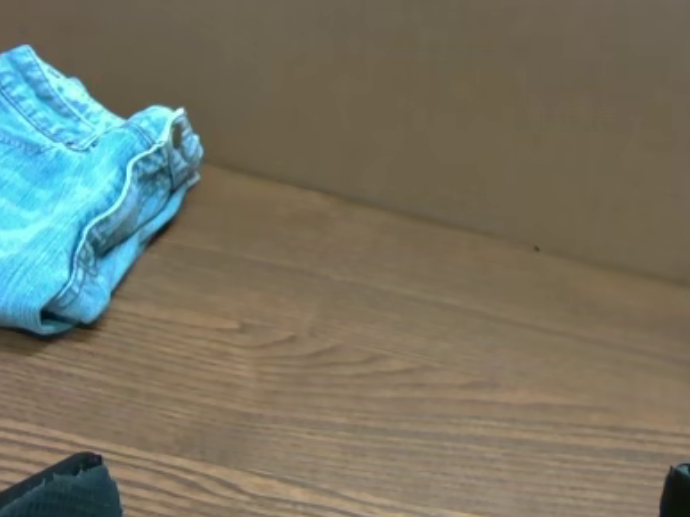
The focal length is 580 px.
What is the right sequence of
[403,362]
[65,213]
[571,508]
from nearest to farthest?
[571,508] → [65,213] → [403,362]

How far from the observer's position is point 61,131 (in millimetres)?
483

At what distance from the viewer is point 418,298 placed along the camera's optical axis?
482 millimetres

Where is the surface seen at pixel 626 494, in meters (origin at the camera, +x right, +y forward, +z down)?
(0.171, 0.332, 0.143)

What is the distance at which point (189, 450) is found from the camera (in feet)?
0.992

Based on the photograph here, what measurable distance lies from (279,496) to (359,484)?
0.143ft

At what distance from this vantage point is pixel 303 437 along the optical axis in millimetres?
325

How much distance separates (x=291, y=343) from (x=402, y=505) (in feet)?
0.454

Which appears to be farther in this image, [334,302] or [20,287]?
[334,302]

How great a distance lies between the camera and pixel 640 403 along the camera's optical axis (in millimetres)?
416

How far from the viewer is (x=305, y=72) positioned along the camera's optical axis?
55.9cm

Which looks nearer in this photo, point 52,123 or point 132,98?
point 52,123

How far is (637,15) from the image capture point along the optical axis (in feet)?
1.600

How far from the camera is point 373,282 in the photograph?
0.491 metres

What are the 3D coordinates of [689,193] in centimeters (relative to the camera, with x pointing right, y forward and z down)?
(35.3, 56.9, -6.7)

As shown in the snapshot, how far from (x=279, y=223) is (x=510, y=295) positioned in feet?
0.735

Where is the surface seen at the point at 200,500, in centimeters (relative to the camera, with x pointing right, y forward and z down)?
(-6.9, 27.8, 11.6)

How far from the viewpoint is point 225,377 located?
35.5 cm

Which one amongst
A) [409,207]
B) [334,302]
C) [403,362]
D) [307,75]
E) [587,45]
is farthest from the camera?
[409,207]

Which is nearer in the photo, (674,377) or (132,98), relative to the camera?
(674,377)

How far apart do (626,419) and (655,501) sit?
7.3 centimetres

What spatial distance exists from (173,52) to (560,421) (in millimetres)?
473

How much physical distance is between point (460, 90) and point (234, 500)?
416 millimetres
